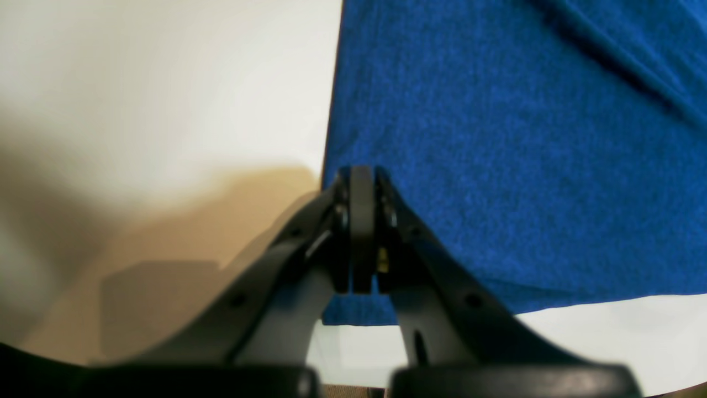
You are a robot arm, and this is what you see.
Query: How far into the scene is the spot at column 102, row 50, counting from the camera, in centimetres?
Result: about 13.0 centimetres
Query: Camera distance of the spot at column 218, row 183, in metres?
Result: about 0.134 metres
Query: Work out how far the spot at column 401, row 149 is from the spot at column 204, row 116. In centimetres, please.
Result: about 9.1 centimetres
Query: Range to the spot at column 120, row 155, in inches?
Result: about 5.1 inches
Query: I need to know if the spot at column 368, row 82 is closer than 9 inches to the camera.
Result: yes
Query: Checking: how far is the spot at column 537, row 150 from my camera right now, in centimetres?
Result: about 15.5 centimetres
